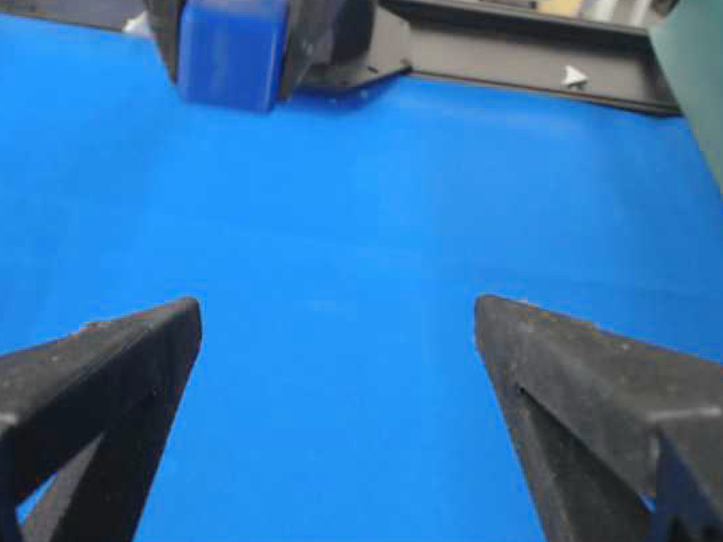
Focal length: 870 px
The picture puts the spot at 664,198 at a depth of 70 cm.
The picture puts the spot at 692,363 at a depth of 11 cm.
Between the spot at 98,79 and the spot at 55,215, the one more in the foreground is the spot at 55,215.
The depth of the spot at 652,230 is 67 cm.
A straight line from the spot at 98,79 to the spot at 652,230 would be 45 cm long.
